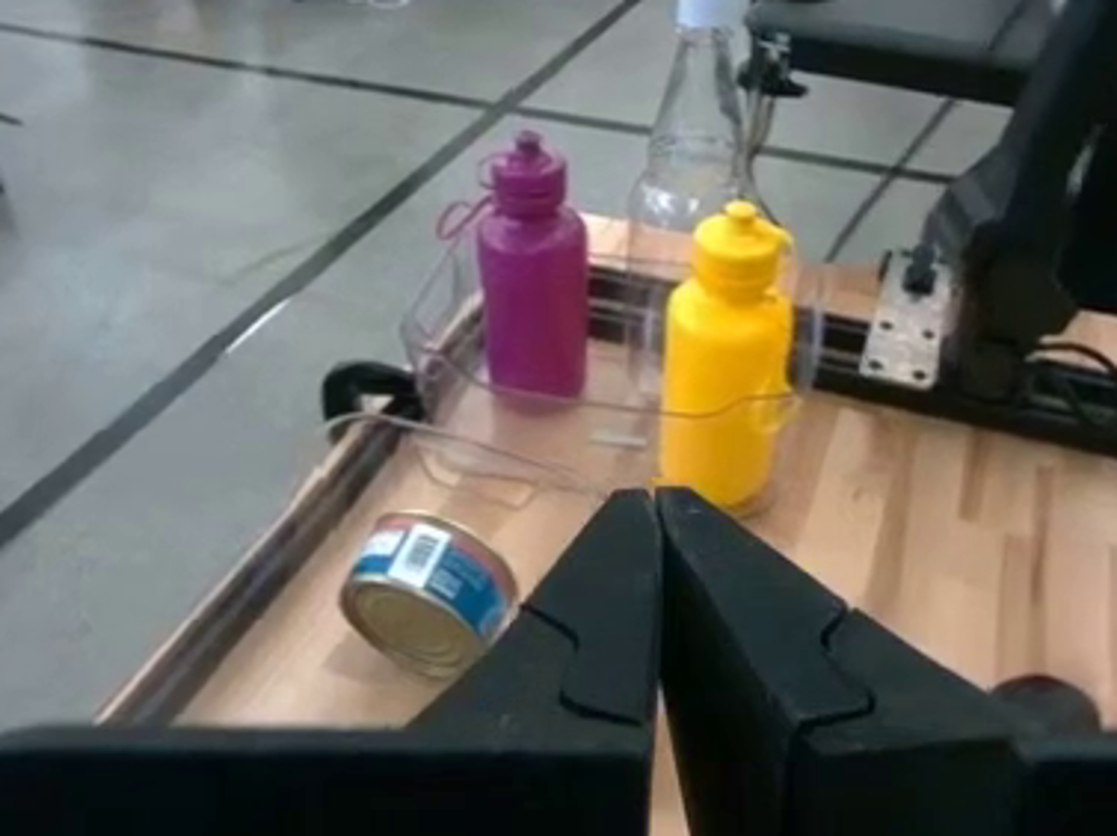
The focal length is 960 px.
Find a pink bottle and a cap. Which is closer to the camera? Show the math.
Pink bottle: pixel (531, 232), depth ≈ 61.1 cm
Cap: pixel (742, 244), depth ≈ 51.4 cm
Depths: 51.4 < 61.1
Closer: cap
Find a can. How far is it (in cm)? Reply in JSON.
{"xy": [431, 594], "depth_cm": 45.9}
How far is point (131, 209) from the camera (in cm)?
276.9
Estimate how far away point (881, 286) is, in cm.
77.5
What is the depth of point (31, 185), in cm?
289.9
